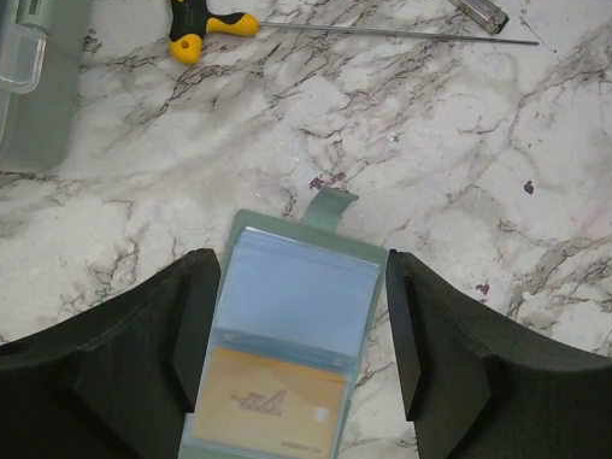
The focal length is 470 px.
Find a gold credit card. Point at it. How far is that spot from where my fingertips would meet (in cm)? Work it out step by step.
Where the fingertips would meet: at (300, 263), depth ≈ 14.9 cm
Gold credit card: at (265, 405), depth ≈ 28.9 cm
Ahead = object depth − fingertip depth = 28.9 − 14.9 = 14.0 cm
Right of the fingertips ≈ -2.8 cm
Down from the fingertips ≈ 10.5 cm
Total distance = √(ahead² + right² + down²) = √(14.0² + (-2.8)² + 10.5²) = 17.7 cm
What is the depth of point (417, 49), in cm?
33.0
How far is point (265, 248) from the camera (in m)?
0.297
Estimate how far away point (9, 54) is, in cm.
18.5
